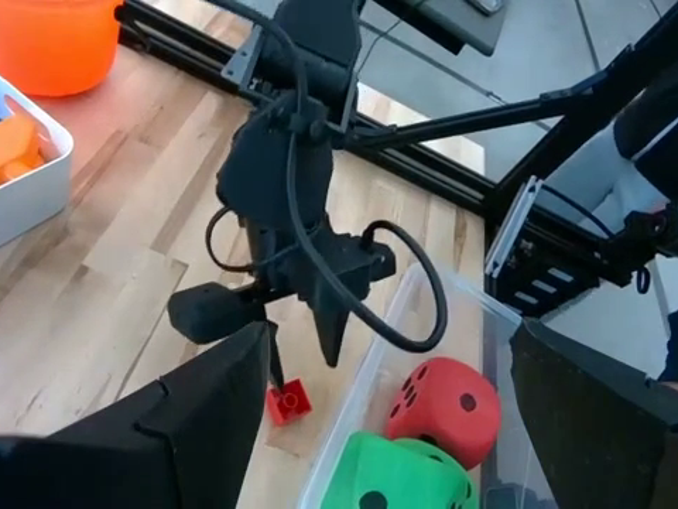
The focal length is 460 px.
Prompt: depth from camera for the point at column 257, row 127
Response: about 255 mm

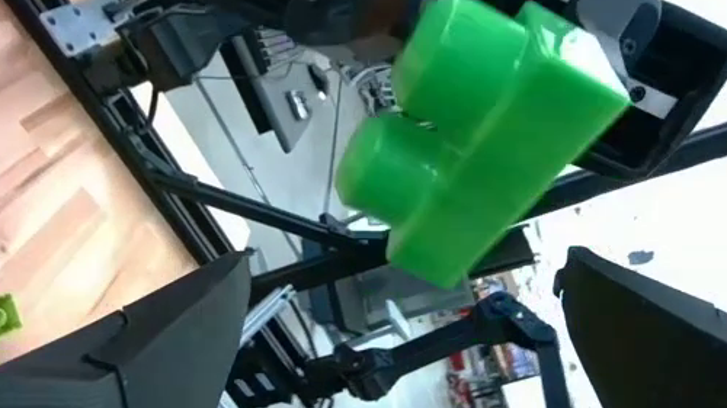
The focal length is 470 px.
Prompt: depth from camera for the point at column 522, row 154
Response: about 94 mm

